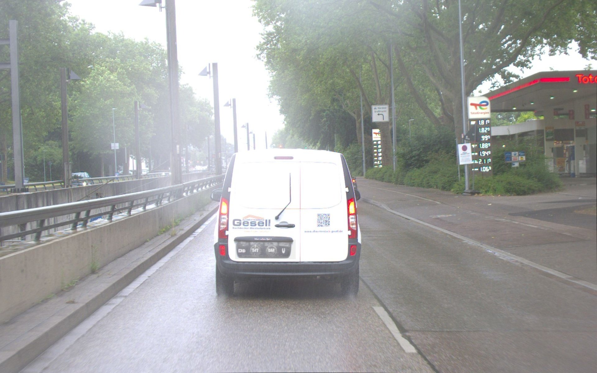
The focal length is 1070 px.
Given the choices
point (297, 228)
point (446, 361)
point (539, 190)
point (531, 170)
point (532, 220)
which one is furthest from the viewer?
point (531, 170)

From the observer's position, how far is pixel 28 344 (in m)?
8.84

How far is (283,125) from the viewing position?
12040mm

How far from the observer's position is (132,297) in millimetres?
13186

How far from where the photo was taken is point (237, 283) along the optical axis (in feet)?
39.2

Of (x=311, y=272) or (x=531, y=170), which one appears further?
(x=531, y=170)

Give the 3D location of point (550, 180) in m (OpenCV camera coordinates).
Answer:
(11.02, -0.09, 46.31)

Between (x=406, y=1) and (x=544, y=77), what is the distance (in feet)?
27.2

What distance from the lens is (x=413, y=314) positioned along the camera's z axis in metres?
11.6

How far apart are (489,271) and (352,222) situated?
523 cm

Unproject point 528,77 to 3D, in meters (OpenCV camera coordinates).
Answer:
(11.45, -5.14, 52.51)

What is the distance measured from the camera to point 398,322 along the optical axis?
11352 mm

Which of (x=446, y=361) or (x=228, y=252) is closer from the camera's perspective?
(x=446, y=361)

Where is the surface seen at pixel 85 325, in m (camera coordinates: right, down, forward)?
(-2.06, 1.38, 10.35)

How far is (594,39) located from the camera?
6641 centimetres

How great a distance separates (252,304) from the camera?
1195cm

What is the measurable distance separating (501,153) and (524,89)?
14.1 metres

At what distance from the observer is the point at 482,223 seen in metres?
27.8

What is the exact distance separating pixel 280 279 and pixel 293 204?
85cm

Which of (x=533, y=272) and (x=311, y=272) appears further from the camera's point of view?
(x=533, y=272)

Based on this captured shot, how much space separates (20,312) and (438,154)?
55.0 metres

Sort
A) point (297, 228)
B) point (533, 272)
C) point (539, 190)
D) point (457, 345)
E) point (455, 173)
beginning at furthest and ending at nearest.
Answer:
point (455, 173) > point (539, 190) > point (533, 272) > point (297, 228) > point (457, 345)

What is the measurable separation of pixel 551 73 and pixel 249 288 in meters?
45.0
